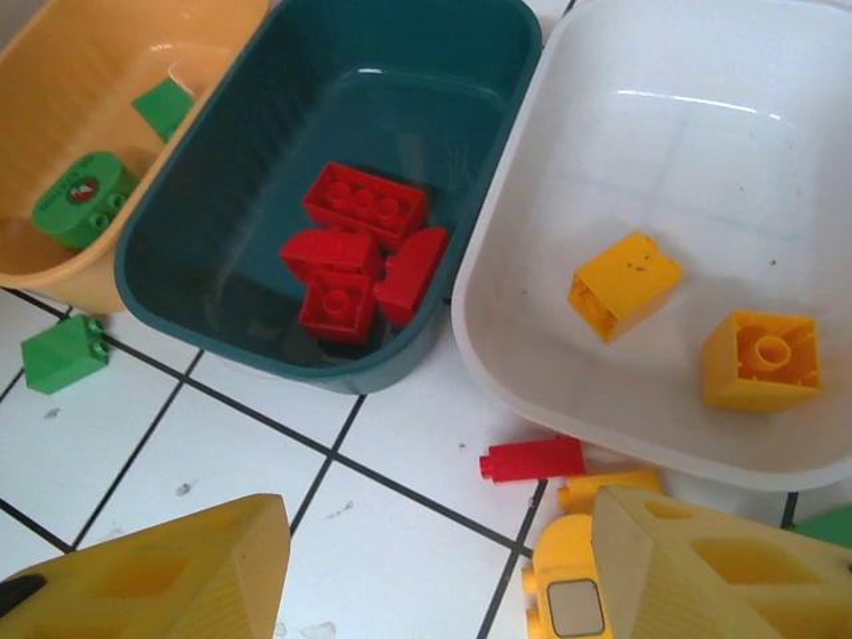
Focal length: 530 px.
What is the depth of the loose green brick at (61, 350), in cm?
31.4
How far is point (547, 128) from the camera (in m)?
0.286
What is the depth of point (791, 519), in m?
0.224
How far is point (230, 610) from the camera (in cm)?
6.9
